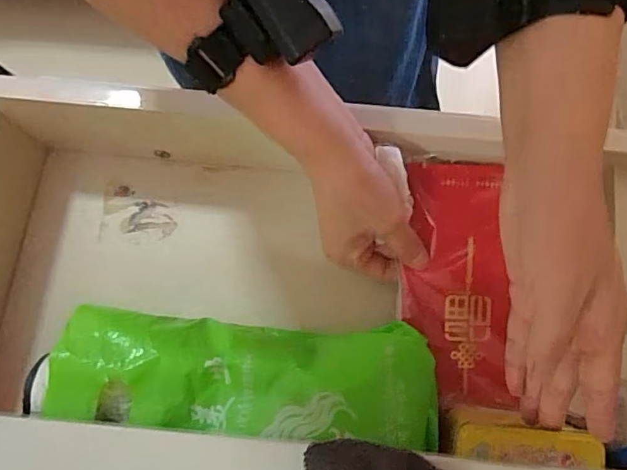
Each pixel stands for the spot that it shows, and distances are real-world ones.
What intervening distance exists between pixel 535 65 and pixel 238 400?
26.1cm

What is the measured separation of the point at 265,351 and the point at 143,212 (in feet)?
0.62

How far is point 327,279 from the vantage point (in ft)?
1.38

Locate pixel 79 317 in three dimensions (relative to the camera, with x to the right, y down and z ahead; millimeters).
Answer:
(-152, 57, 354)

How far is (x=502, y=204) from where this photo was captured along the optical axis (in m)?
0.27

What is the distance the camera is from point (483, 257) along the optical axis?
1.229 ft

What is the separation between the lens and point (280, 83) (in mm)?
314

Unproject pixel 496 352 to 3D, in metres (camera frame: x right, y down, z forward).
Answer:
(0.140, 0.090, 0.360)

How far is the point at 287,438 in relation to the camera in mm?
305

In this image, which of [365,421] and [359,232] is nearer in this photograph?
[365,421]

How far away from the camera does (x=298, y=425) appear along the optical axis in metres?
0.31

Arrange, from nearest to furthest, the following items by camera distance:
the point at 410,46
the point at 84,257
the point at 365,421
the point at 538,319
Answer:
the point at 538,319
the point at 365,421
the point at 84,257
the point at 410,46

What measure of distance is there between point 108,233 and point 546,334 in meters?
0.36

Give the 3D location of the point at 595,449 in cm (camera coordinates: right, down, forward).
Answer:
(17.0, 13.0, 27.1)

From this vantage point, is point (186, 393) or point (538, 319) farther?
point (186, 393)

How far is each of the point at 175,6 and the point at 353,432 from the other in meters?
0.27

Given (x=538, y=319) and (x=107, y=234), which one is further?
(x=107, y=234)

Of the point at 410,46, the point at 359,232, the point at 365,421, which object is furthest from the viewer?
the point at 410,46

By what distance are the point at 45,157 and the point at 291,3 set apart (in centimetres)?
29.2

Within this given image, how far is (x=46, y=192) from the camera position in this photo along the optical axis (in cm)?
47.3

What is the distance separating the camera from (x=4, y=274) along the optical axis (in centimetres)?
43.8

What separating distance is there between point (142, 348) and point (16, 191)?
199mm

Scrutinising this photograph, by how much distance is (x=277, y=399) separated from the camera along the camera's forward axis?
311 millimetres
